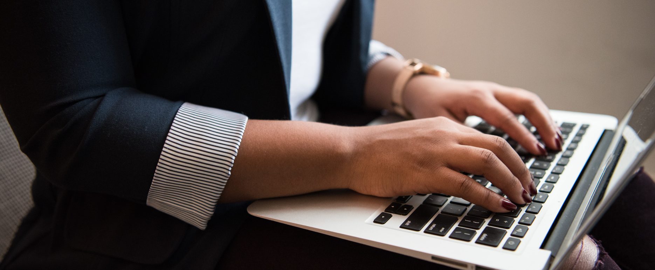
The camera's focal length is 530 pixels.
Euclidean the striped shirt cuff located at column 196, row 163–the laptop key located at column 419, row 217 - 18.0cm
